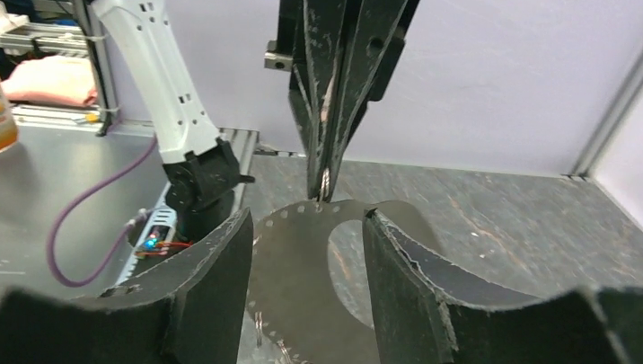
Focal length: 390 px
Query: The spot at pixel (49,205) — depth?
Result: About 57.3 centimeters.
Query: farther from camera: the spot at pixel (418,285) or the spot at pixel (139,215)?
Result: The spot at pixel (139,215).
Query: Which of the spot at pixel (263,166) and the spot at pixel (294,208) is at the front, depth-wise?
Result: The spot at pixel (294,208).
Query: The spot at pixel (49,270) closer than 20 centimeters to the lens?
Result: No.
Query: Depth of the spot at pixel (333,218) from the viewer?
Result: About 20.2 centimeters.
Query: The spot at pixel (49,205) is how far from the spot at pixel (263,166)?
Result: About 34.4 centimeters.
